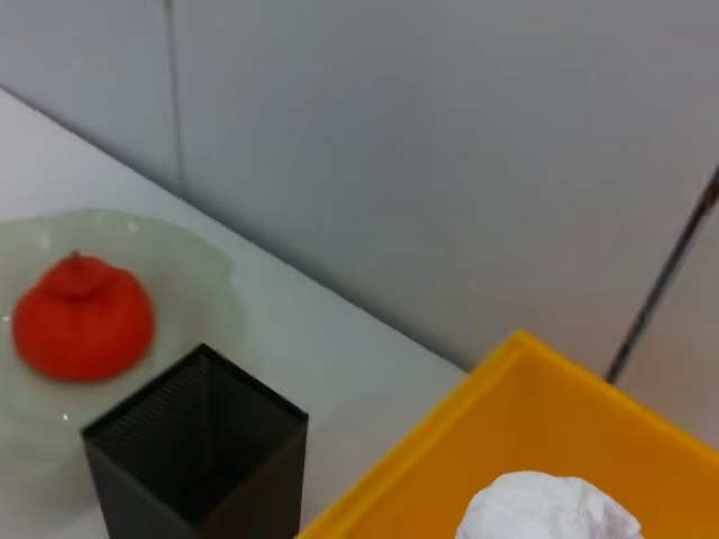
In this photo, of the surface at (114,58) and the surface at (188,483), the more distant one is the surface at (114,58).
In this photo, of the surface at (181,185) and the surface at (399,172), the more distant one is the surface at (181,185).
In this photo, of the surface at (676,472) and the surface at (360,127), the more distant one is the surface at (360,127).
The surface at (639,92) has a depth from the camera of 341 millimetres.
